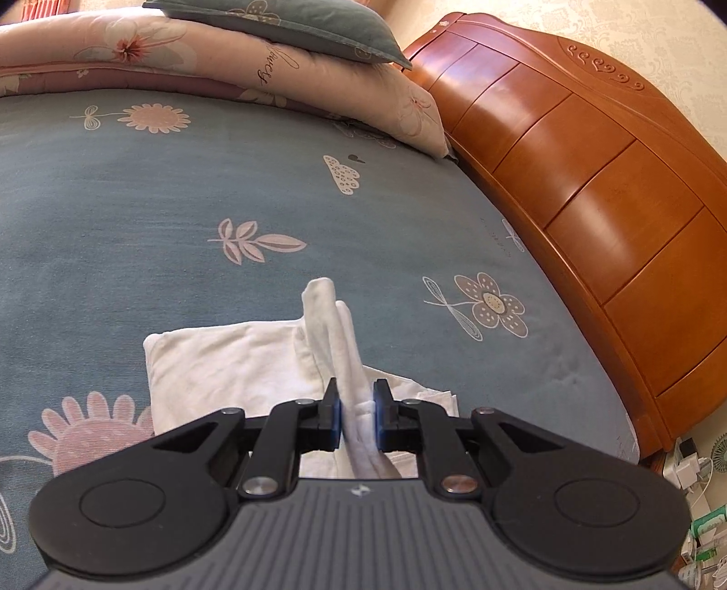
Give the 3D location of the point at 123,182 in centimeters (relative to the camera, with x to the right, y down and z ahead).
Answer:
(-32.4, -17.0, 35.7)

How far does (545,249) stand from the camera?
2.551ft

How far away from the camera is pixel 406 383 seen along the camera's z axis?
34.9cm

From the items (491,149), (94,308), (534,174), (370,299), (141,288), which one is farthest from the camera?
(491,149)

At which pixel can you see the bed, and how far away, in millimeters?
[136,218], 337 millimeters

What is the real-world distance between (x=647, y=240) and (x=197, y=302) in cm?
87.9

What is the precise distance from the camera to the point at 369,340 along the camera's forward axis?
1.259 ft

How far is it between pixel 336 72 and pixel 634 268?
85.7cm

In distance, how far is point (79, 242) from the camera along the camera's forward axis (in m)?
0.278

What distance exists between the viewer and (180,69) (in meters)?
0.525

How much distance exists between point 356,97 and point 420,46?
0.881 meters

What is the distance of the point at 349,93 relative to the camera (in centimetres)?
72.7

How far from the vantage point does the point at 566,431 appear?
43.2 centimetres

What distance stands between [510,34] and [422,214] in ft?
3.303

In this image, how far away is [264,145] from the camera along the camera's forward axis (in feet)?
1.866

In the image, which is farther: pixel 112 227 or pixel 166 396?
pixel 112 227

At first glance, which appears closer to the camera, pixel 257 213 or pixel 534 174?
pixel 257 213

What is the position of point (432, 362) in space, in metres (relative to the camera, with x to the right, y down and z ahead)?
(0.089, 0.069, 0.406)
